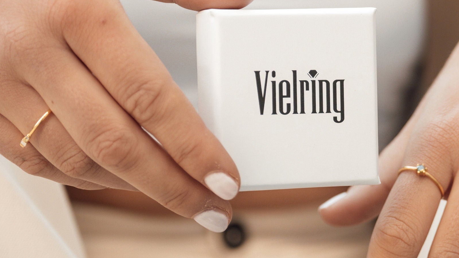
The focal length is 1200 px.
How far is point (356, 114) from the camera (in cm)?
40.2
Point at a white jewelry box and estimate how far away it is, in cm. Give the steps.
Location: (291, 93)
Edges: (212, 9), (375, 183)
Size in the image = √((375 − 212)² + (183 − 9)²) = 238 px
Real size ≈ 7.9 cm
Distance from the camera = focal length × real size / size in the image = 1200 × 7.9 / 238 = 39.8 cm
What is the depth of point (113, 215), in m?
0.54
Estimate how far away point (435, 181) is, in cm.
42.1
